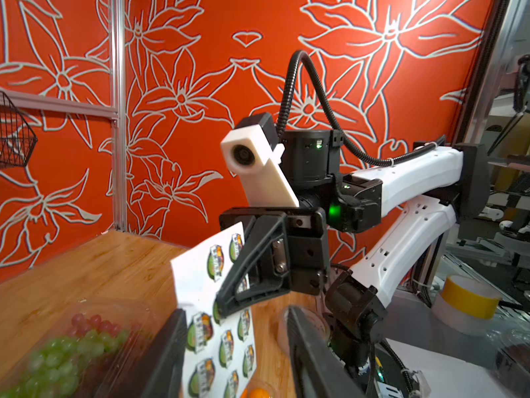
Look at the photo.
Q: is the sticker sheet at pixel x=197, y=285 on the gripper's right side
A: No.
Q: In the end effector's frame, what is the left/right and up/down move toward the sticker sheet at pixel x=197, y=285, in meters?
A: left: 0.022 and down: 0.021
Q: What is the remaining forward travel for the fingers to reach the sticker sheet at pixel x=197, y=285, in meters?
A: 0.035
